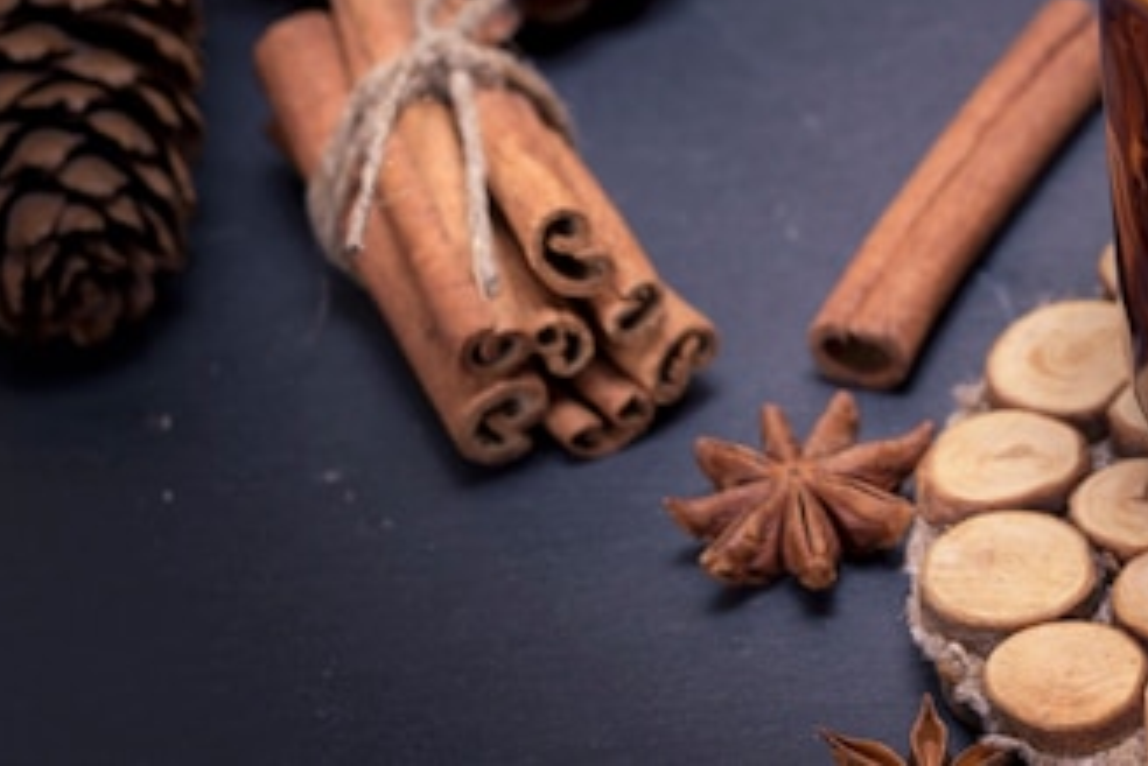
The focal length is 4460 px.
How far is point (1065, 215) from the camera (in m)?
0.54
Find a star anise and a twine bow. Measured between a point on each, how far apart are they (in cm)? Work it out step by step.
Star anise: at (799, 498), depth ≈ 48.3 cm
Twine bow: at (428, 82), depth ≈ 52.5 cm
Offset across the image ≈ 6.3 cm
Depth offset = 52.5 - 48.3 = 4.2 cm
Distance = √(offset across the image² + depth offset²) = √(6.3² + 4.2²) = 7.6 cm
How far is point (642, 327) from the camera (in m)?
0.50
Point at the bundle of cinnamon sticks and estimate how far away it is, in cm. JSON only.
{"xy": [463, 271], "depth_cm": 50.2}
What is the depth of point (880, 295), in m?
0.51
